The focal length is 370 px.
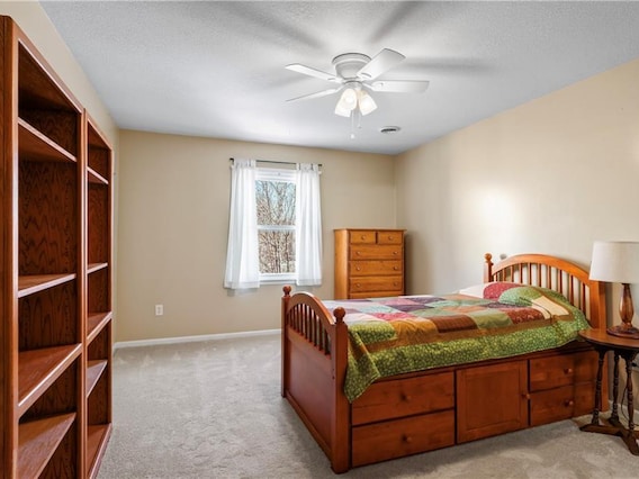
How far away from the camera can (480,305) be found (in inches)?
111

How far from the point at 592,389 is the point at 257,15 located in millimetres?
3373

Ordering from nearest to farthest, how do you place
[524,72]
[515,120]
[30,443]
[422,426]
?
[30,443]
[422,426]
[524,72]
[515,120]

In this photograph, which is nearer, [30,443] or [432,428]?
[30,443]

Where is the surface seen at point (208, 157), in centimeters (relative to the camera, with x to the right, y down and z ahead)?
(-140, -104, 483)

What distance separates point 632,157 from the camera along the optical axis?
102 inches

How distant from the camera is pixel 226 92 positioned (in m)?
3.30

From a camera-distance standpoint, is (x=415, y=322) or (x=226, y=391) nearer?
(x=415, y=322)

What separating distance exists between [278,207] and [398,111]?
7.14 feet

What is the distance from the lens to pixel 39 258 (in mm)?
1699

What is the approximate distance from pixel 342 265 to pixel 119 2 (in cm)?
362

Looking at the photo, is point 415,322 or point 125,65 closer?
point 415,322

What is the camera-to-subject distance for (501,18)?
6.95ft

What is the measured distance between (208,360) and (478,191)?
3.41 meters

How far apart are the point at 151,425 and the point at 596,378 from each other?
3.09 meters

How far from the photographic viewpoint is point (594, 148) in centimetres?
285

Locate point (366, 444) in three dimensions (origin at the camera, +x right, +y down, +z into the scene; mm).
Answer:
(261, 1140, 2073)

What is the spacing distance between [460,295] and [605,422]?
1.40 m

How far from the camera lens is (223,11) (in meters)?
2.13

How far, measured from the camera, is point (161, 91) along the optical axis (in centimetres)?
331

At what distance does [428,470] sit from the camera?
2.02 metres

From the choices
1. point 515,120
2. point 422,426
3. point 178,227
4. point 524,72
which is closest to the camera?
point 422,426

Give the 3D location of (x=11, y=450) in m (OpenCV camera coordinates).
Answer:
(-0.79, 0.54, 1.00)
